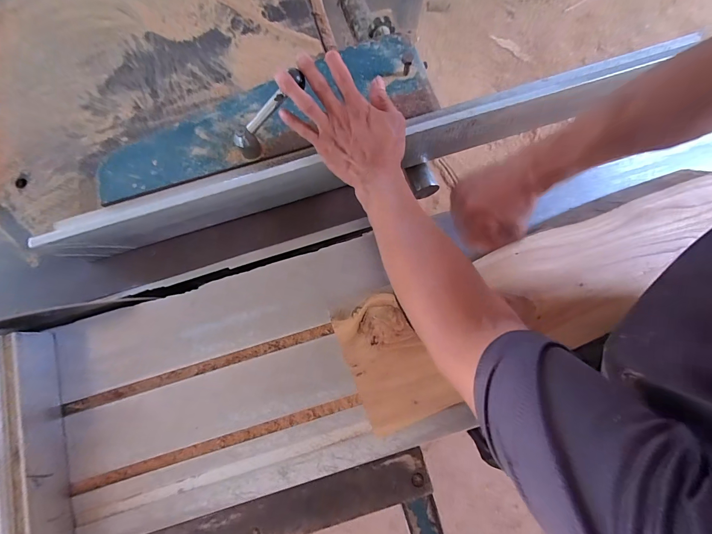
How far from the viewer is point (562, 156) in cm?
37.9

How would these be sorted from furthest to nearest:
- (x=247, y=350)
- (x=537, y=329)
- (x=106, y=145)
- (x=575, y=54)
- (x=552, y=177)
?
(x=575, y=54), (x=106, y=145), (x=247, y=350), (x=537, y=329), (x=552, y=177)

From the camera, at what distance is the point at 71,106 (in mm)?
574

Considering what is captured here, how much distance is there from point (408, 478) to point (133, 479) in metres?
0.375

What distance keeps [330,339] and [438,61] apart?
157.4 cm

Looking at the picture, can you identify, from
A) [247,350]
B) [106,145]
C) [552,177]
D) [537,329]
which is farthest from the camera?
[106,145]

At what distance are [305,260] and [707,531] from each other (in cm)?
44.8

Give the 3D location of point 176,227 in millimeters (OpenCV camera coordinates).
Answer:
(-270, -59, 488)

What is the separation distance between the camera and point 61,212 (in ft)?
1.733

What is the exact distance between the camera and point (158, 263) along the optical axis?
508 mm

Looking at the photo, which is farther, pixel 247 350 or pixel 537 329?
pixel 247 350

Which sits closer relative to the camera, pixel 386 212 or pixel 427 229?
pixel 427 229

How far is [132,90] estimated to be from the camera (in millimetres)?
571

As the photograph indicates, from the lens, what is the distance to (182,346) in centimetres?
47.8

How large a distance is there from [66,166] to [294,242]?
415 mm

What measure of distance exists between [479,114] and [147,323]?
1.848 ft

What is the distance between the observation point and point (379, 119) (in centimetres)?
40.6

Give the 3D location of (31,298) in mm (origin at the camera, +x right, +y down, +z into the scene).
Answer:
(-495, 49, 495)

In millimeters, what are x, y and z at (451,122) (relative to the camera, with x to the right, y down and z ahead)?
(129, -196, 444)

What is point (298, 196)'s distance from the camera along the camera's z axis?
0.517 metres

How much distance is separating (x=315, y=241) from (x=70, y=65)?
22.41 inches

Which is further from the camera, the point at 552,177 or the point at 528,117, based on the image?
the point at 528,117

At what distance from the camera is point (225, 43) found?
23.35 inches
